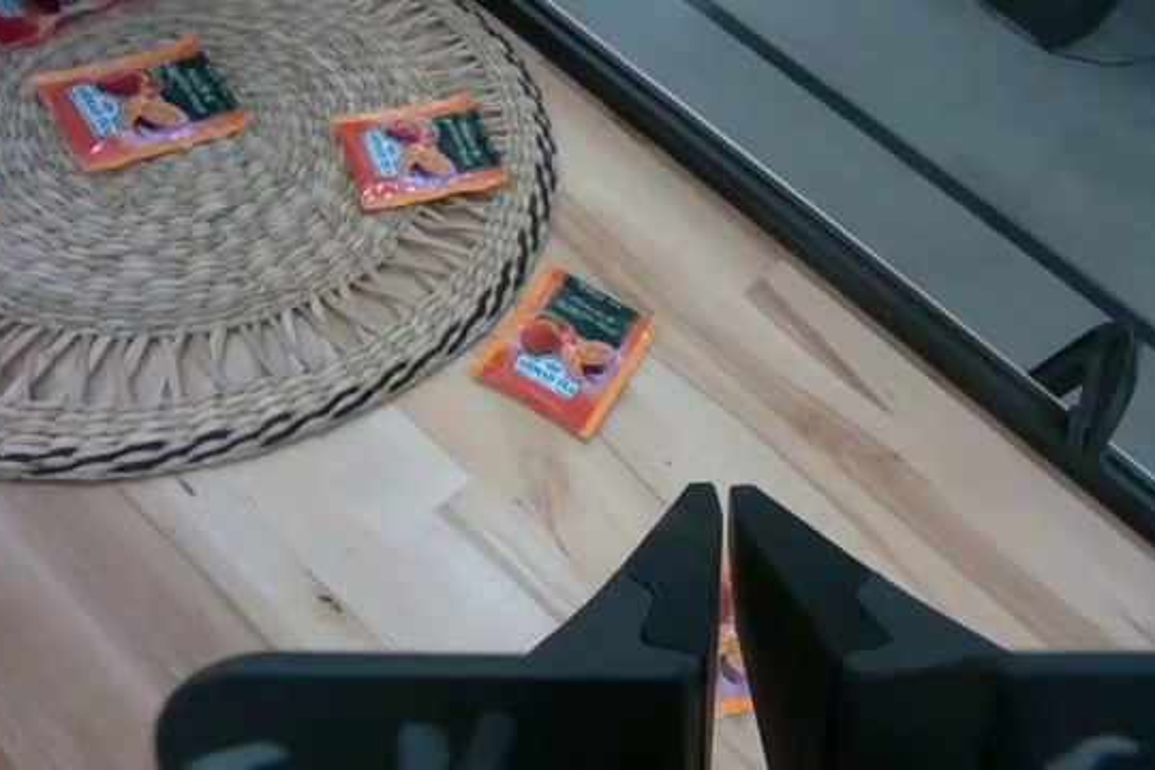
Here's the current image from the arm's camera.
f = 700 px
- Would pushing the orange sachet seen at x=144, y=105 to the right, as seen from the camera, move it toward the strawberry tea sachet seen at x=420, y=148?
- yes
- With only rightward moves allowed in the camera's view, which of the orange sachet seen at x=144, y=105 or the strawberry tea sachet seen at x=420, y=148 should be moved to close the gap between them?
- the orange sachet
